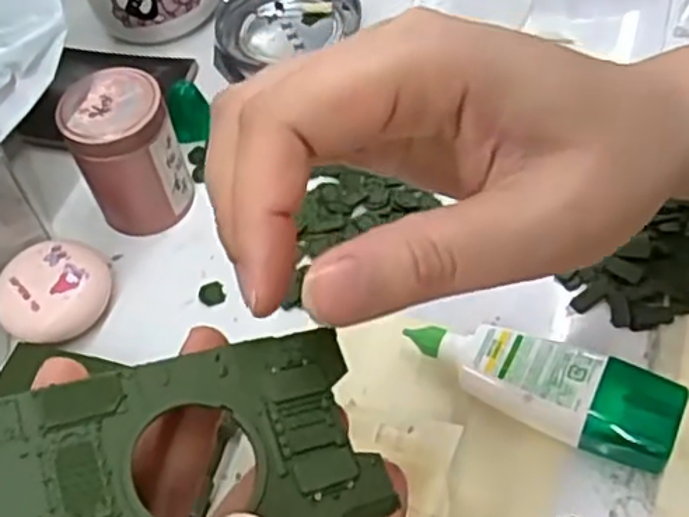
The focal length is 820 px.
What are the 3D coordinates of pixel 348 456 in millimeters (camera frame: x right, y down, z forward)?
(0, 43, 178)

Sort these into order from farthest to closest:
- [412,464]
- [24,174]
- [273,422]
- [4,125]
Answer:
[24,174] > [4,125] > [412,464] > [273,422]

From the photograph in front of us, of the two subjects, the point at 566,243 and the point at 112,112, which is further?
the point at 112,112

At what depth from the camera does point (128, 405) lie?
169 millimetres

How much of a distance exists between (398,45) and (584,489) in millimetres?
185

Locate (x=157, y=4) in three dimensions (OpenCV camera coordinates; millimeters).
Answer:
(-100, -135, 429)

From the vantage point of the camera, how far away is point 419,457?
0.269 m

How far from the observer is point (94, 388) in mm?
167

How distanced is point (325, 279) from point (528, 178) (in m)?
0.053

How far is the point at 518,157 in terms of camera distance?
0.620 feet

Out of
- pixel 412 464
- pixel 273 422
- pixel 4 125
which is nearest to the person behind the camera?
pixel 273 422

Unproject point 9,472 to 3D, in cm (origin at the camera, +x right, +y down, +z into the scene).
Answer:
(-6.5, 4.2, 15.6)

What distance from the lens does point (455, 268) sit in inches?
7.01

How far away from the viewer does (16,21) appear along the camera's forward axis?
0.347 m

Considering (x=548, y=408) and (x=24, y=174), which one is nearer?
(x=548, y=408)

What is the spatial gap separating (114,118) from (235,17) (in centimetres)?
16.0

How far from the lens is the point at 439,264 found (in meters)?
0.176

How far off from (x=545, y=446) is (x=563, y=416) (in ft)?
0.070

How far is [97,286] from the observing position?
34.1 centimetres

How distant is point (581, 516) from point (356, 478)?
0.143 meters

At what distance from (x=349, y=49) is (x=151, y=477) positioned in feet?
0.344

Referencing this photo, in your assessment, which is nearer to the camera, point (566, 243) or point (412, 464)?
point (566, 243)

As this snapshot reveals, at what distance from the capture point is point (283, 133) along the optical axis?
0.568 ft
